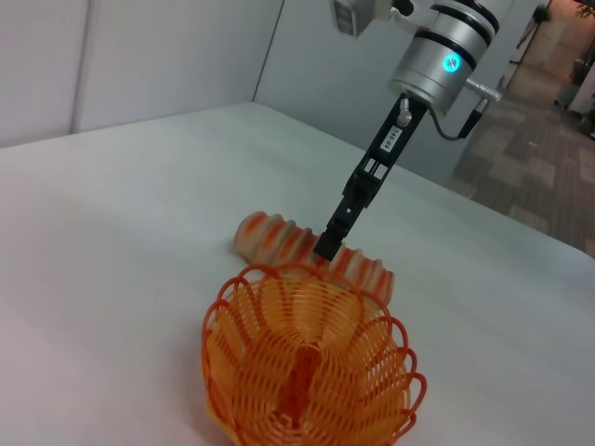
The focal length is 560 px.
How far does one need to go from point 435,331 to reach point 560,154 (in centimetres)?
436.9

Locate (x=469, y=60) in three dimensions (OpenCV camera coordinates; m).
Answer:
(0.125, -0.116, 0.401)

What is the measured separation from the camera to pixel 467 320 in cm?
51.8

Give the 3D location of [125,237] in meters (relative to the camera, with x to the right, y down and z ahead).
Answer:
(-0.133, 0.009, 0.456)

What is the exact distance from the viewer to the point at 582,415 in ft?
1.46

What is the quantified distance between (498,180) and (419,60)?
300.5 centimetres

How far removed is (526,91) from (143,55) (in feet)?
19.81

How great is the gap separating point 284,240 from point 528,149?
412.5 centimetres

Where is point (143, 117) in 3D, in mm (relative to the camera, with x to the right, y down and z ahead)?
(-177, -131, 684)

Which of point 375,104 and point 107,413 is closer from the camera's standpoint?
point 107,413

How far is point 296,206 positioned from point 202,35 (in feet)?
0.85

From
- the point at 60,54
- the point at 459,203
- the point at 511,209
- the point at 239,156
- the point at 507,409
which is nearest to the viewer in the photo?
the point at 507,409

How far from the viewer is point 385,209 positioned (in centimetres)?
69.4

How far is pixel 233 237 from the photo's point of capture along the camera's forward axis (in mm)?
513

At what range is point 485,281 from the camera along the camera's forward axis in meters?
0.60

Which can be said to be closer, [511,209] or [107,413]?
[107,413]

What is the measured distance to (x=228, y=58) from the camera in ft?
2.57

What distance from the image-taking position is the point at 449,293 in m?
0.55

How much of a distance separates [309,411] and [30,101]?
15.19 inches

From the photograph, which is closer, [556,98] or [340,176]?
[340,176]

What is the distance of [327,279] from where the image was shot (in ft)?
1.39

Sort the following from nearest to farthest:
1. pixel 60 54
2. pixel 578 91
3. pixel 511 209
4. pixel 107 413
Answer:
pixel 107 413 < pixel 60 54 < pixel 511 209 < pixel 578 91

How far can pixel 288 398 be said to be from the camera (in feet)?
1.11
